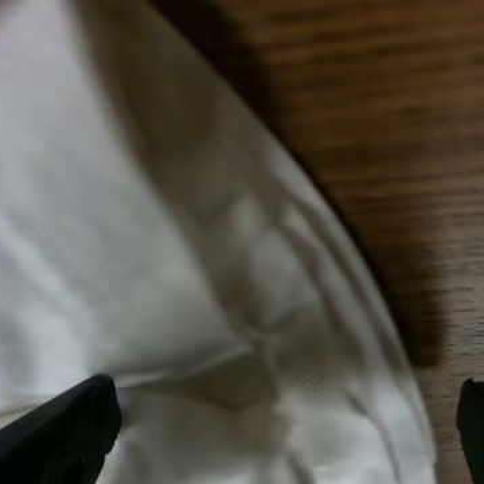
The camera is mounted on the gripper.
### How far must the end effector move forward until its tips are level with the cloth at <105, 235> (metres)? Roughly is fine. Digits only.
0.01

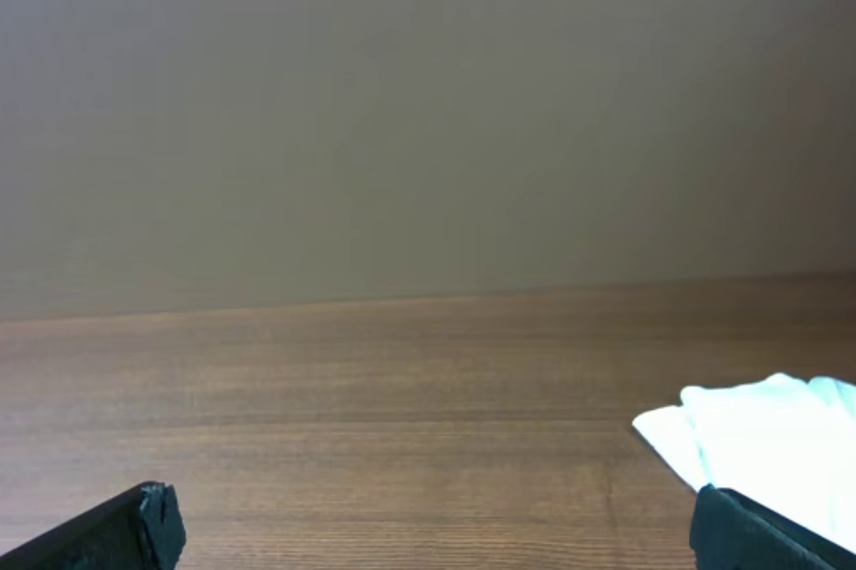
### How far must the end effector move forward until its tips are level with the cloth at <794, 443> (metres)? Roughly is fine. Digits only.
0.22

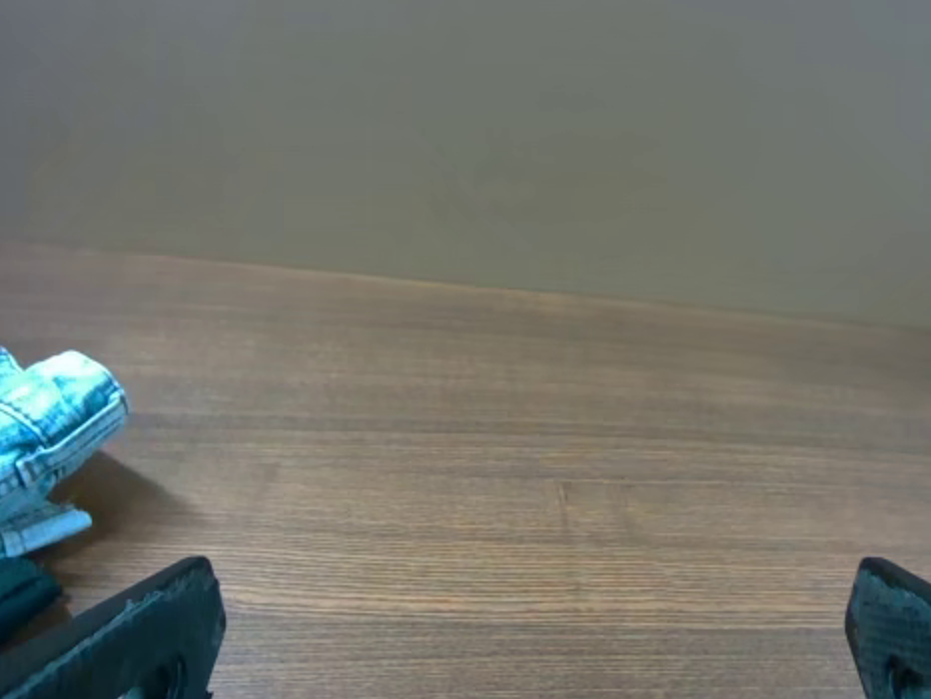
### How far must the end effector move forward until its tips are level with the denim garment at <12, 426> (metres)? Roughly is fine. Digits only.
0.15

